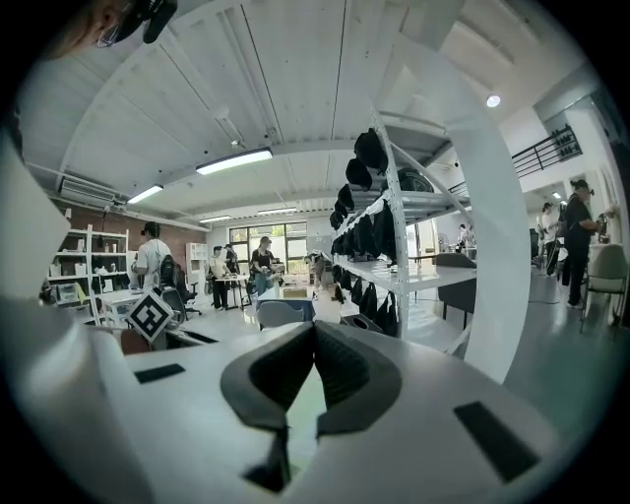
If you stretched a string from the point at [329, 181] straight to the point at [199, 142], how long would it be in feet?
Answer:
8.9 feet
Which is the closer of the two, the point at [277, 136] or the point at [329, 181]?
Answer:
The point at [277, 136]
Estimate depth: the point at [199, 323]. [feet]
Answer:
7.1 feet
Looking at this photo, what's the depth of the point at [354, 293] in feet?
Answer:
3.5 feet
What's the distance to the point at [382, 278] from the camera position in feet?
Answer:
2.5 feet
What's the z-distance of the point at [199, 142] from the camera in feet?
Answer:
5.0 feet
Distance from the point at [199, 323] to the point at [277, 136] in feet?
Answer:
11.3 feet
